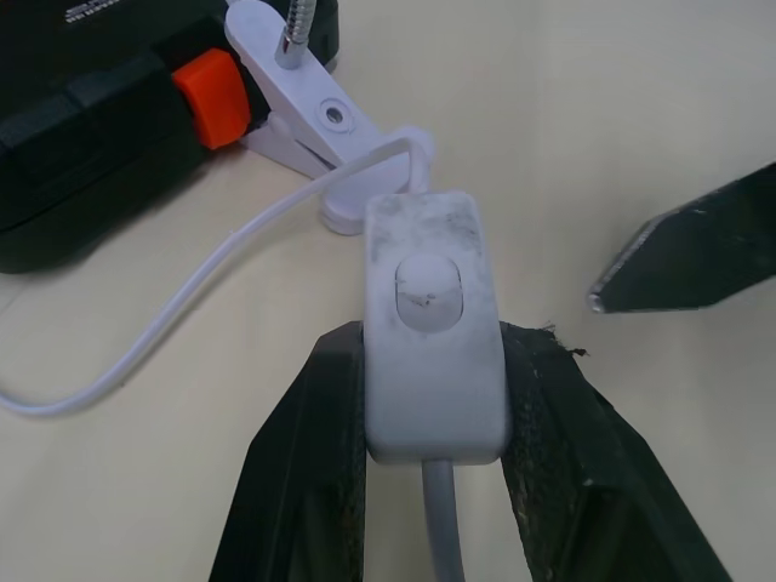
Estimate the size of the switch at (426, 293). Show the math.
Physical span: about 1.1 cm
Opposite edges: (395, 293), (462, 293)
Span in pixels = 462 - 395 = 67 px
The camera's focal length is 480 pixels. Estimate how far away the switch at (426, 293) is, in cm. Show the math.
Depth = focal length * physical span / span in pixels = 480 * 1.1 / 67 = 7.9 cm
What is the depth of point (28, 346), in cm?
19.3
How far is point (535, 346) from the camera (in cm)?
7.6
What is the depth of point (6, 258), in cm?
19.9
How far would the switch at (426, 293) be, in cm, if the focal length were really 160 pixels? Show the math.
Depth = focal length * physical span / span in pixels = 160 * 1.1 / 67 = 2.6 cm
